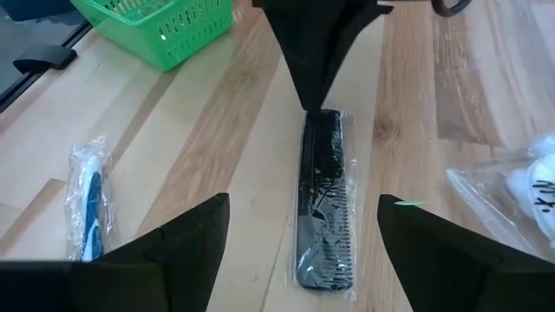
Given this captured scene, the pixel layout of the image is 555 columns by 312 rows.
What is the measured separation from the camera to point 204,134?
0.22 m

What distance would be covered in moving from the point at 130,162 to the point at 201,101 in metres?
0.07

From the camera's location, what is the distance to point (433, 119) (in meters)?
0.20

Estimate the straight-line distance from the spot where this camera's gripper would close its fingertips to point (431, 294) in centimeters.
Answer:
4.9

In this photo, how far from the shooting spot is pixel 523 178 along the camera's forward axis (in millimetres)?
153

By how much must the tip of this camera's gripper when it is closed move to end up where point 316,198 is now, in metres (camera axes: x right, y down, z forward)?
(0.014, 0.007, 0.068)

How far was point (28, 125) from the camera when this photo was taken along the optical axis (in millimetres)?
241

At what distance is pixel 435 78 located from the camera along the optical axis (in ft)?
0.74

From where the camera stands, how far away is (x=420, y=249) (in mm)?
79

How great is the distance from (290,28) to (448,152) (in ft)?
0.43

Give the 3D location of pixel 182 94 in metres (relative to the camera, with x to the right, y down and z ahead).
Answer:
(-0.083, -0.055, 0.246)

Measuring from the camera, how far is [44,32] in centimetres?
32.6

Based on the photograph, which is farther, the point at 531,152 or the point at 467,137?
the point at 467,137

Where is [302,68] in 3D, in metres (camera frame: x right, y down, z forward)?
(0.017, -0.059, 0.188)

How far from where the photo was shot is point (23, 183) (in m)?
0.21

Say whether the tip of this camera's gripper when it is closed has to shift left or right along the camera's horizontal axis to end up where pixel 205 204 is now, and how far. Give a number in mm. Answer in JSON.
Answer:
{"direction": "left", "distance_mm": 34}

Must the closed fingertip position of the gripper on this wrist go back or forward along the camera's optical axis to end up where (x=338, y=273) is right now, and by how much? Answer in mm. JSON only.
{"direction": "forward", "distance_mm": 42}

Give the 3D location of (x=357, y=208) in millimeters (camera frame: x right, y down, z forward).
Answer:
(49, 31, 171)

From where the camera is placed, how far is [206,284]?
3.31 inches

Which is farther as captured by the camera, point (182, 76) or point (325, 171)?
point (182, 76)

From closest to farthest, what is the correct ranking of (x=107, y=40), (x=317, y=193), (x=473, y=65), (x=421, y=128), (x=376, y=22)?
(x=317, y=193)
(x=421, y=128)
(x=473, y=65)
(x=376, y=22)
(x=107, y=40)

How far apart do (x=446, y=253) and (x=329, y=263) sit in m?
0.09

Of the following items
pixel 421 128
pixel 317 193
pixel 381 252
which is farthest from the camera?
pixel 421 128

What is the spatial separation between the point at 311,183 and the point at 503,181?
4.40 inches

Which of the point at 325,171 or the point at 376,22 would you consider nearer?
the point at 325,171

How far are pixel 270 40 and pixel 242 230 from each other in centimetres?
19.4

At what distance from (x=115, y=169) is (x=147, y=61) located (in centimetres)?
12.6
